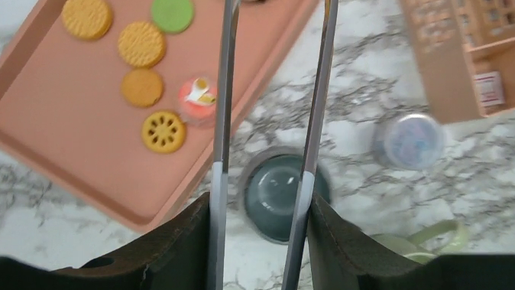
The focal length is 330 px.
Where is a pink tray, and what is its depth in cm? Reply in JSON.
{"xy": [48, 110], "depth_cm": 34.9}
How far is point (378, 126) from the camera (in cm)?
38.0
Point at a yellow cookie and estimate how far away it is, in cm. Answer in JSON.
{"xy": [142, 41], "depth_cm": 34.1}
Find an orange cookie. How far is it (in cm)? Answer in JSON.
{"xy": [142, 84], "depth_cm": 34.3}
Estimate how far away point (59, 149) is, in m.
0.350
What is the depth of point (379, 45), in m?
0.380
